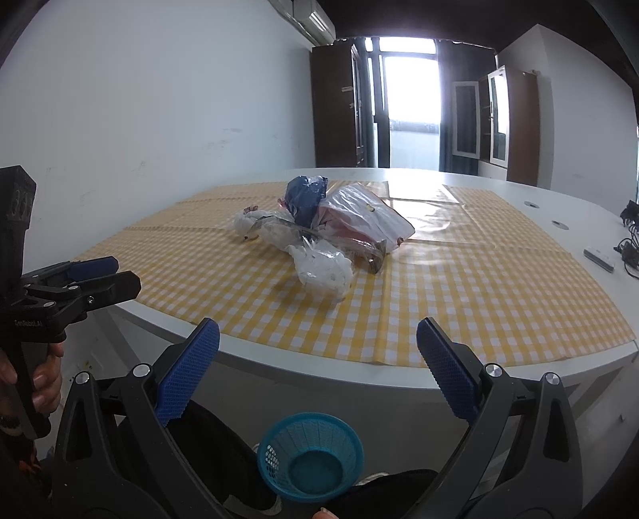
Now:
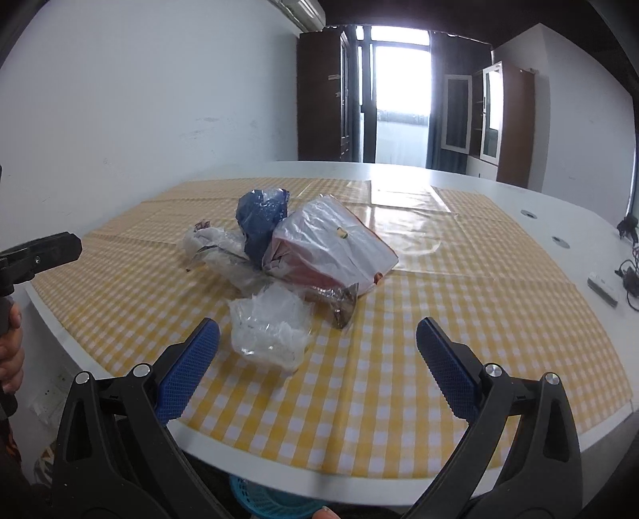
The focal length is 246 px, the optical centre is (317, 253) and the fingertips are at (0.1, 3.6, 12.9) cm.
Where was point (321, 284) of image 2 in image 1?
[358, 238]
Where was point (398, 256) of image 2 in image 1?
[415, 228]
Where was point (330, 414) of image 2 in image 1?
[374, 324]
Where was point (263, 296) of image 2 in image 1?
[316, 246]
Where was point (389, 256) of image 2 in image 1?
[407, 227]
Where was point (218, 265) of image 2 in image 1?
[273, 232]
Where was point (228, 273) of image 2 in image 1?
[281, 239]
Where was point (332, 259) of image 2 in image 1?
[365, 222]
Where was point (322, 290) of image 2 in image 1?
[360, 241]
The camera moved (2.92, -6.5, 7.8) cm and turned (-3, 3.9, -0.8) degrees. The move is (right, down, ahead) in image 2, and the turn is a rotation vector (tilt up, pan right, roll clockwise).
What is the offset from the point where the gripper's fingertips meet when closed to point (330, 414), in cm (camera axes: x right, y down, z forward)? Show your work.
Same point in image 1: (374, 324)
Lens distortion: too large to triangulate
Estimated depth: about 15.9 cm
Right of the camera: about 1.0 cm
Down from the camera: about 12.3 cm
From the fingertips = (right, down, depth) - fingertips = (1.0, 12.3, 15.9) - (0.1, 3.6, 12.9) = (0.9, 8.7, 3.0) cm
If I closed now, would that point be between the fingertips? no
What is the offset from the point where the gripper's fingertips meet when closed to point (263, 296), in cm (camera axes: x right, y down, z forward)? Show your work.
Same point in image 1: (316, 246)
Lens distortion: small
With the camera's turn undone = (316, 246) rotated by (3, -3.9, 0.8) degrees = (299, 233)
Shift in y = 233 - 296 = -63 px
Pixels from centre = 233 - 253 = -20 px
Depth = (focal length * move down - pixels from centre * move ahead) / shift = (246 * (-6.5) - (-20) * 7.8) / (-63) = (-1599 - (-156)) / (-63) = -1443 / (-63) = 22.9 cm
Right of the camera: about -5.2 cm
Down from the camera: about 4.1 cm
From the fingertips = (right, down, depth) - fingertips = (-5.2, 4.1, 22.9) - (0.1, 3.6, 12.9) = (-5.3, 0.5, 10.0) cm
If I closed now, would that point be between the fingertips? no
